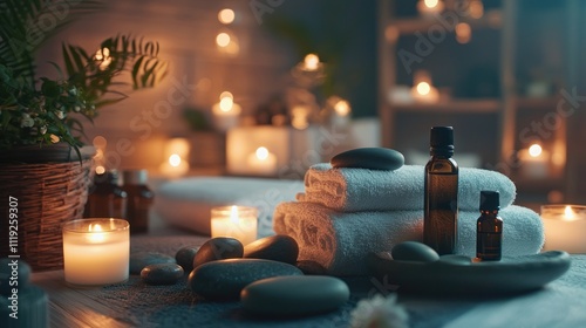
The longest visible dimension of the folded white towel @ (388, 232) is 278 mm.
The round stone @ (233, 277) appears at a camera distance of 983 mm.
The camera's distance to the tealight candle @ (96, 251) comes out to 1045 mm.
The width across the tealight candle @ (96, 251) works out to 84 mm.
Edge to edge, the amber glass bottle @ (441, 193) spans 32 mm.
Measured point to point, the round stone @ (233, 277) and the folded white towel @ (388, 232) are 185 mm apart.
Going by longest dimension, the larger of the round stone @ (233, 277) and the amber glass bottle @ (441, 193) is the amber glass bottle.
